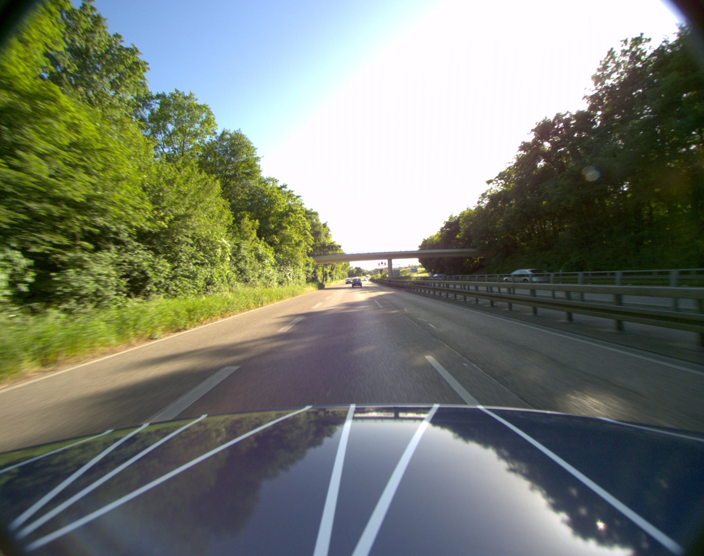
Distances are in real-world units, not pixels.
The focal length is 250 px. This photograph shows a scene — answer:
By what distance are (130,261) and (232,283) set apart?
7389mm

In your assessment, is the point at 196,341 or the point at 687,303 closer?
the point at 687,303

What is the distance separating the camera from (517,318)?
8694 millimetres

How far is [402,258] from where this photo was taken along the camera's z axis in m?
50.4

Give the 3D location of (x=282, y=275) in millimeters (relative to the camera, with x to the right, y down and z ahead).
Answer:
(-7771, -512, 27082)

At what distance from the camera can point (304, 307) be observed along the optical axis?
14.7 metres

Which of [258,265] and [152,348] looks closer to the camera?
[152,348]

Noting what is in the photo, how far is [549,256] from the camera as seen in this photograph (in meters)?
30.0

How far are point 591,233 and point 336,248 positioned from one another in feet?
145

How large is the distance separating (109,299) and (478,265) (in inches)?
2453

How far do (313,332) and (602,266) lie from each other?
28.9 meters

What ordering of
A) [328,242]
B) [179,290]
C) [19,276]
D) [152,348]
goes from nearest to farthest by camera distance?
[152,348] < [19,276] < [179,290] < [328,242]

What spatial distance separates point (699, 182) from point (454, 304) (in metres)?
21.0

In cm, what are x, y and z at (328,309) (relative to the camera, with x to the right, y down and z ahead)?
(-134, 155, 1323)

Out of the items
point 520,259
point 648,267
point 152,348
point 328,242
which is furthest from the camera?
point 328,242

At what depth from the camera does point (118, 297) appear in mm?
9971

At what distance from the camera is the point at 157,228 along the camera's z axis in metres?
11.4

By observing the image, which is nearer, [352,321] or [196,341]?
[196,341]

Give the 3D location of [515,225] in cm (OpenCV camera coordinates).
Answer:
(2039, -691, 3112)

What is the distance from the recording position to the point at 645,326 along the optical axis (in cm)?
485

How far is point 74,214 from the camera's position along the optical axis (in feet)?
24.0

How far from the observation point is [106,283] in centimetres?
883

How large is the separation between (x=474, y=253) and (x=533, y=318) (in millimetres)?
45921
